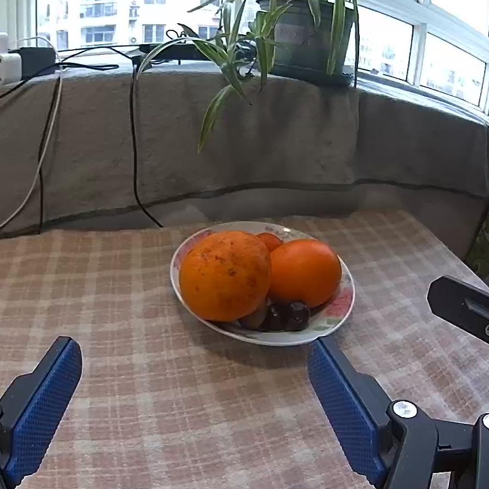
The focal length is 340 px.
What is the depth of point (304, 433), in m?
0.210
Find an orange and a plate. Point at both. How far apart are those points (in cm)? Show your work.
Orange: pixel (227, 272), depth ≈ 23.6 cm
Plate: pixel (331, 316), depth ≈ 27.8 cm
Gap in the image plane ≈ 10.7 cm
Depth gap = 27.8 − 23.6 = 4.2 cm
Total distance = √(gap in the image plane² + depth gap²) = √(10.7² + 4.2²) = 11.5 cm
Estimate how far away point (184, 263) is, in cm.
25.9
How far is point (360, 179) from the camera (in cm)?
49.1
